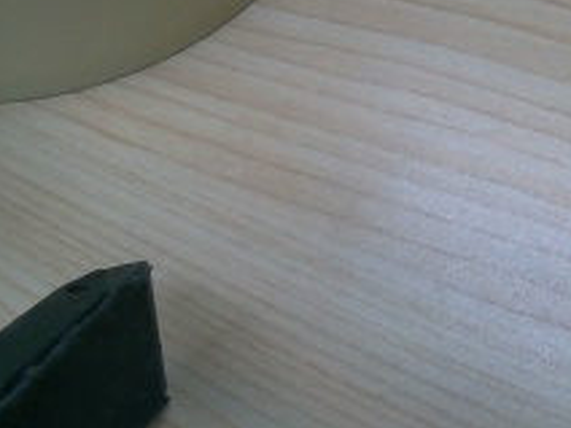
- If I'm looking through this camera, how far away is the point at 65,235 (cm)?
- 11.8cm
- Out of the point at 60,297 and the point at 257,4, which is closer in?
- the point at 60,297
- How much distance separates the camera from the point at 459,364 (cm)?
- 9.3cm
- is the point at 424,329 further away than 6cm from cam
Yes or no?
- yes
- Please estimate how far the point at 65,235 lies from the point at 60,297. Report lengths in cm.
- 4.4cm
- Less than 4cm between the lens and the point at 440,283? Yes or no?
- no
- Give me the depth of the point at 303,340. Report lengths in cm.
- 10.0cm
- Based on this photo, what's the distance between the point at 257,4 and the point at 424,329 (cm)?
- 8.7cm
